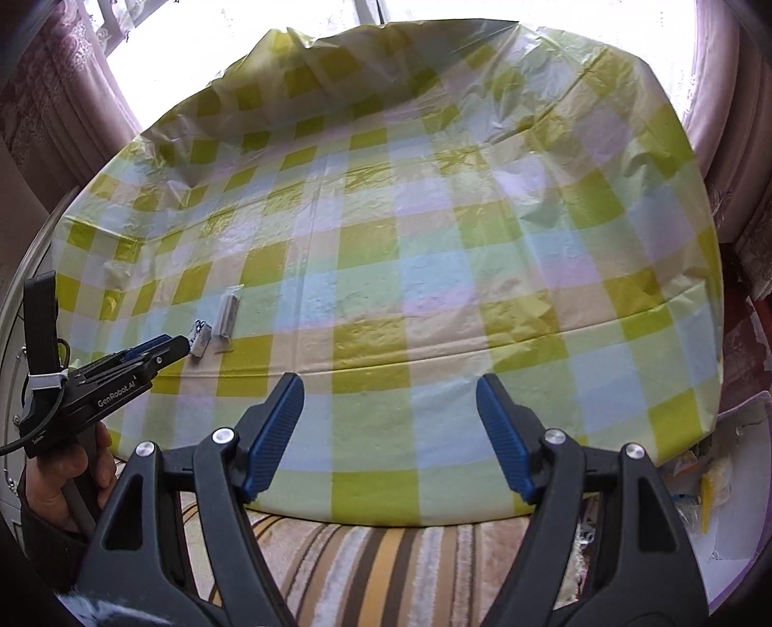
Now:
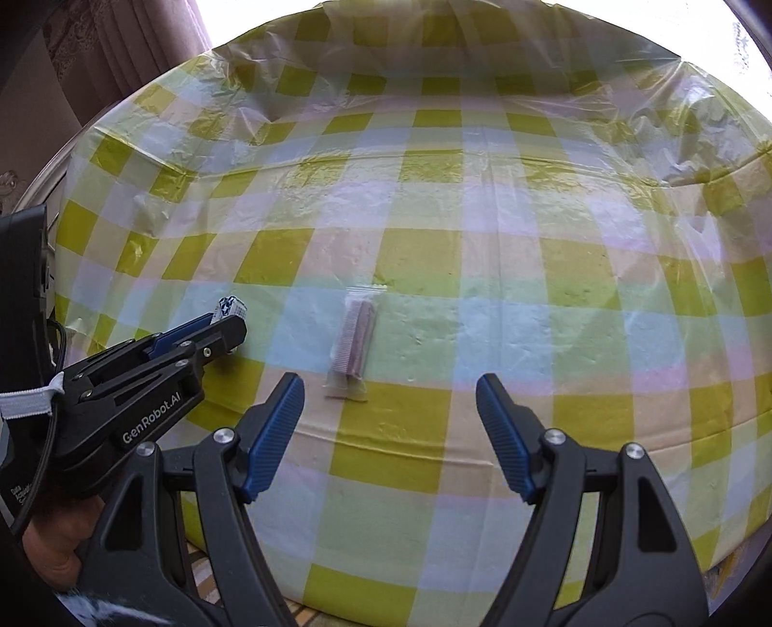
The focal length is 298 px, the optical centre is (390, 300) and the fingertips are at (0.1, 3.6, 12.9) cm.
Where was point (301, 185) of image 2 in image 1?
[208, 235]
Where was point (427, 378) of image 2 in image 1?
[261, 330]
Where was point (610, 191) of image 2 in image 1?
[419, 171]
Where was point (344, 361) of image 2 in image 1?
[218, 330]
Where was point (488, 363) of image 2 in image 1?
[293, 313]
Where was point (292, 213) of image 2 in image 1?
[202, 254]
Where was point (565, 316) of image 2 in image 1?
[347, 274]
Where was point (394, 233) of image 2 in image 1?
[253, 251]
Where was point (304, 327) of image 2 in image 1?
[205, 319]
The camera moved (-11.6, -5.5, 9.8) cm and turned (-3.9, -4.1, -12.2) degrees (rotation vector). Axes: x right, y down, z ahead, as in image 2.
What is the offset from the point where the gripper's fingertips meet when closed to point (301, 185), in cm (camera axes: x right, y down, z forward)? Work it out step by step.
In image 1: (208, 235)
Lens distortion: too large to triangulate
Estimated depth: about 26.2 cm
Right of the camera: about -8.6 cm
Down from the camera: about -11.0 cm
From the fingertips = (right, down, depth) - fingertips = (-8.6, -11.0, 26.2) - (0.1, 3.6, 12.9) = (-8.7, -14.6, 13.3) cm
Between the fingers? no
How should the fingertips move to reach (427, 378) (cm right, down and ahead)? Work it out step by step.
In image 1: (261, 330)
Lens distortion: too large to triangulate
Estimated depth: about 15.3 cm
Right of the camera = (x - centre x) * depth / focal length = (427 - 390) * 15.3 / 298 = 1.9 cm
Down from the camera = (y - centre y) * depth / focal length = (378 - 300) * 15.3 / 298 = 4.0 cm
From the fingertips = (right, down, depth) - fingertips = (1.9, 4.0, 15.3) - (0.1, 3.6, 12.9) = (1.8, 0.4, 2.4) cm
Between the fingers? no
